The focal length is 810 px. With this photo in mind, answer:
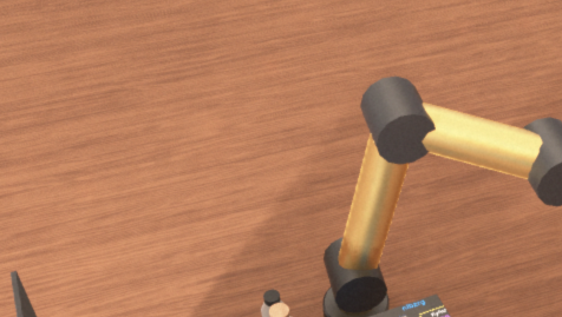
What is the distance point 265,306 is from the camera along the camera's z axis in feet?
4.916

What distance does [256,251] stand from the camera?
68.98 inches

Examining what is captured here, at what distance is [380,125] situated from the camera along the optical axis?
125.4cm

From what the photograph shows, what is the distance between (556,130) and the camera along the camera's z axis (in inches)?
49.55

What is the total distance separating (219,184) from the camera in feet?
6.342

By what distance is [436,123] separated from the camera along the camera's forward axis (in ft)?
4.145

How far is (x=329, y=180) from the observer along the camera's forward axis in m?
1.907
